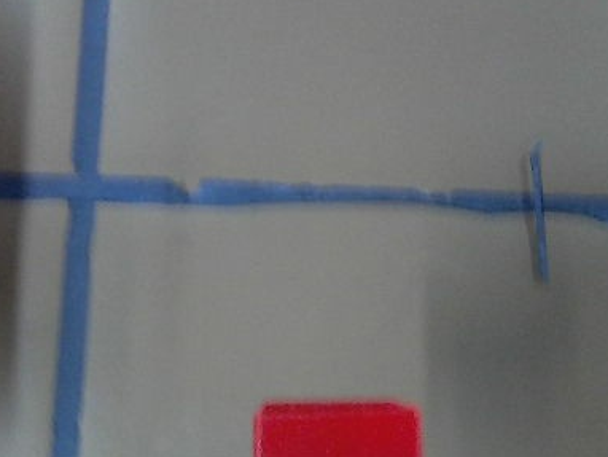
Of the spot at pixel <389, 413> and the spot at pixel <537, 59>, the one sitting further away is the spot at pixel <537, 59>.
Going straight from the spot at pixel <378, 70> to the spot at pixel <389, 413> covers 17 centimeters.
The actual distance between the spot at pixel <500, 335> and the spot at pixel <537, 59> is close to 10 centimeters.
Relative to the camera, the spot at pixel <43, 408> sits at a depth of 25 centimeters.
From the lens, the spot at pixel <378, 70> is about 27 centimeters away.
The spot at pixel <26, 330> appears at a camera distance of 25 centimeters.
